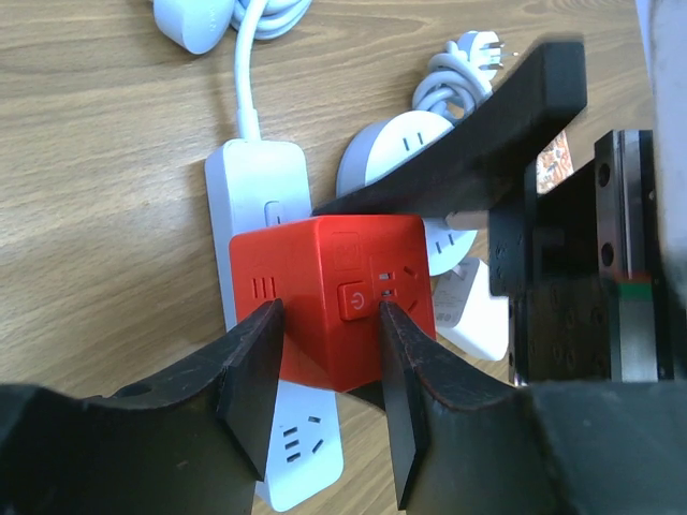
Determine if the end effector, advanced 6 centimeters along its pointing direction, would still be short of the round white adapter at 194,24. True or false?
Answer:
true
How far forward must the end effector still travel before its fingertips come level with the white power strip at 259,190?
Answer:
Close to 6.6 centimeters.
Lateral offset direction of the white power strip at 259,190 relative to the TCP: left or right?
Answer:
Left, judging by the image.
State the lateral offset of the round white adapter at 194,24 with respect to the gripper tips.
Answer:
Something like 5.9 centimeters left.
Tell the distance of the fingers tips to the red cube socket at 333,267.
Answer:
Estimated at 1.9 centimeters.
